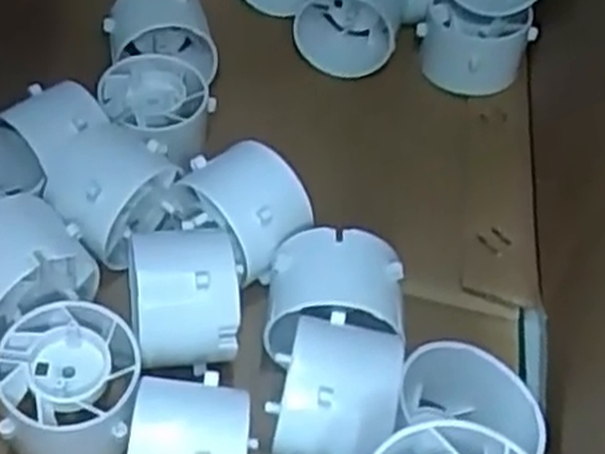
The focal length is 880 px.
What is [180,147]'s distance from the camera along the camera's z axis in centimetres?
37.3

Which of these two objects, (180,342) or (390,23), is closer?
(180,342)

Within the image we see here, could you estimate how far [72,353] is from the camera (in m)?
0.297

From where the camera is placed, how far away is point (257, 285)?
0.348 metres

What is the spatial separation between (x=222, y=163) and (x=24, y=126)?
0.084 metres

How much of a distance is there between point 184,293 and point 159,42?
149mm

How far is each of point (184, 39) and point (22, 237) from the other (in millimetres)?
153

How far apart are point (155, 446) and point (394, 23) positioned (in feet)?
0.812

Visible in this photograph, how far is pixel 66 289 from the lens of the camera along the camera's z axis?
0.315 m

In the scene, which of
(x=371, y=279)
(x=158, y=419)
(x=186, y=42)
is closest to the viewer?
(x=158, y=419)

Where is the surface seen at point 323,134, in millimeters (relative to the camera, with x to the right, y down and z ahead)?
(13, -59, 557)

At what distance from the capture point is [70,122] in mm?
337

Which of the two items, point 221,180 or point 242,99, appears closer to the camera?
point 221,180

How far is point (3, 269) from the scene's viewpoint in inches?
11.47

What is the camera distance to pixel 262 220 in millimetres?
324

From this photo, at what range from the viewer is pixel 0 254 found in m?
0.295

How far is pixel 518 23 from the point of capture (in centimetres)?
41.9

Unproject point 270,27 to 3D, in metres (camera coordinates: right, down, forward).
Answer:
(-0.018, -0.112, 0.487)

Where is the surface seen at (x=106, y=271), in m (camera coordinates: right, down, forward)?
(-0.077, 0.018, 0.341)

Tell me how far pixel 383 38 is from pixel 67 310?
0.741 ft

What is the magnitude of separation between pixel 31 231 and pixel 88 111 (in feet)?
0.203

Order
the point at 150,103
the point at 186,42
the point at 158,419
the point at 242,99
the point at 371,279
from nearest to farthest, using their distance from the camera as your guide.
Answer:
the point at 158,419 → the point at 371,279 → the point at 150,103 → the point at 186,42 → the point at 242,99

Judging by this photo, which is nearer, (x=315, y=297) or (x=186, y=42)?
(x=315, y=297)
